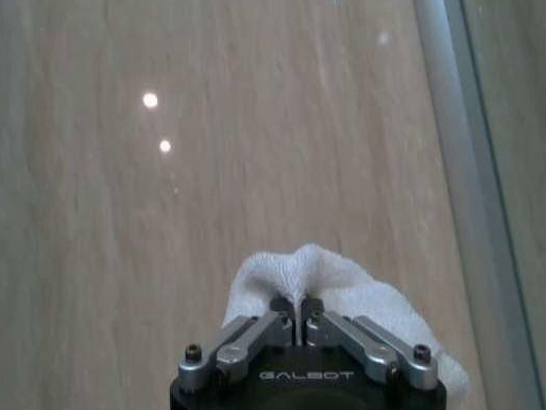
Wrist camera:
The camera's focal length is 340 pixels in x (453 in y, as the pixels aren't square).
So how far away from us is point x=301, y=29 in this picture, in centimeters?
I'd estimate 32.5 cm.

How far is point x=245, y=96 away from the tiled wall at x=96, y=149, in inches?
Just about 5.1 in.

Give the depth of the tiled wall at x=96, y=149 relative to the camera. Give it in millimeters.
Somewhere near 285 mm.

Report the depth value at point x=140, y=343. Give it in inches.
About 10.6 in from the camera.

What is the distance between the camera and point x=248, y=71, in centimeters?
It's about 31.3 cm away.

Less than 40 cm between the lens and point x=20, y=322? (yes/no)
Yes

